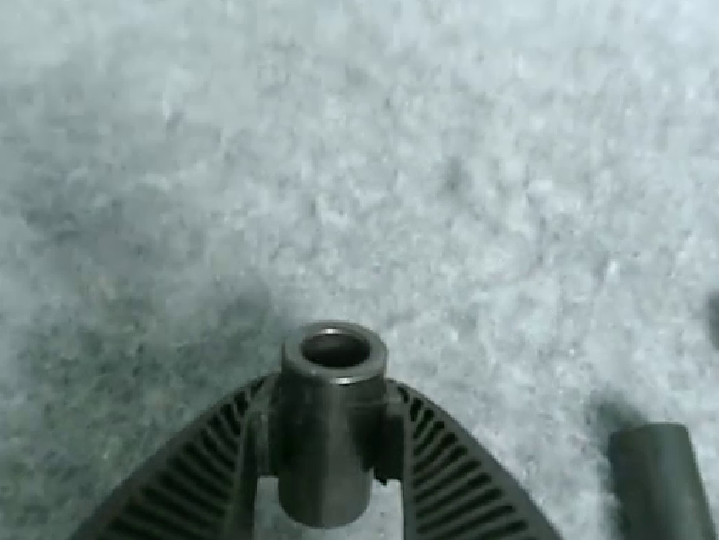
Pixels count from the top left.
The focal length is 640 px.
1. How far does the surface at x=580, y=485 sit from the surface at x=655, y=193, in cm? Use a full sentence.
Taking depth into account, the surface at x=655, y=193 and the surface at x=580, y=485 are 9.8 cm apart.
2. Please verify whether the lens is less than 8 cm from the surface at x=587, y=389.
no
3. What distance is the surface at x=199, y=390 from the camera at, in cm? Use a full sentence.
Along the camera's viewing axis, the surface at x=199, y=390 is 14.9 cm out.
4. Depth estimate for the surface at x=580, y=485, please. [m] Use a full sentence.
Looking through the camera, the surface at x=580, y=485 is about 0.151 m away.
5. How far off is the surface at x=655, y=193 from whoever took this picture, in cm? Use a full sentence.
Relative to the camera, the surface at x=655, y=193 sits at a depth of 20.0 cm.
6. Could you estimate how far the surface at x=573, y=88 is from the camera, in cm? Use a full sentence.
The camera sees the surface at x=573, y=88 at a depth of 21.7 cm.
